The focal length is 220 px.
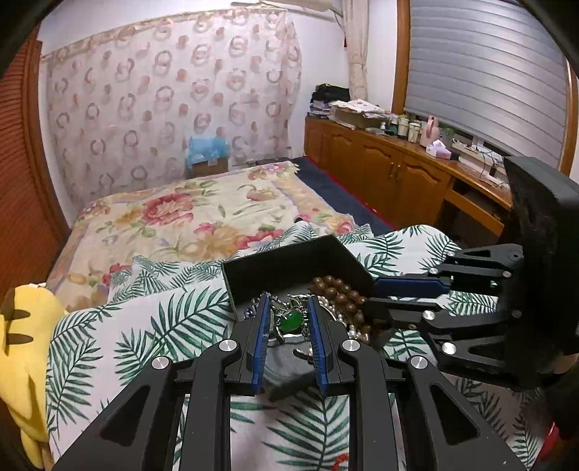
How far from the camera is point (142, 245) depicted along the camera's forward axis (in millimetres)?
717

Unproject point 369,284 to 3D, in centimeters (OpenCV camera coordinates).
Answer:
(7.7, 4.6, 20.2)

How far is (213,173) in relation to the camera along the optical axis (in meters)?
1.64

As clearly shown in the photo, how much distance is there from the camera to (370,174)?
1498 mm

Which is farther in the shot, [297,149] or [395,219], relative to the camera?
[297,149]

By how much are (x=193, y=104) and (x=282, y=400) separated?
1980mm

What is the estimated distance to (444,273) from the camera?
13.6 centimetres

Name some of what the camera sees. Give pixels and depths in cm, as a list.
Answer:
- green-stone pendant (292, 320): 19.5 cm

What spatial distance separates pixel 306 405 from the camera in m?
0.15

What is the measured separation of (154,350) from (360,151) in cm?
168.4

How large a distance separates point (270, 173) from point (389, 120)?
1084mm

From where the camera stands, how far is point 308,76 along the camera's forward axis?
1.74 metres

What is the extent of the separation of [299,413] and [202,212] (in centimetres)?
90.2

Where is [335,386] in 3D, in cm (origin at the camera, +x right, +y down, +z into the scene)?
(1.6, 5.1, 6.3)

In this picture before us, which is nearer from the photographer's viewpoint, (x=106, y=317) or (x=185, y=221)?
(x=106, y=317)

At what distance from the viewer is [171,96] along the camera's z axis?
1357 mm

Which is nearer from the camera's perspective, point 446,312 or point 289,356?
point 446,312

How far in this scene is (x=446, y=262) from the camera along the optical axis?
15.0 centimetres
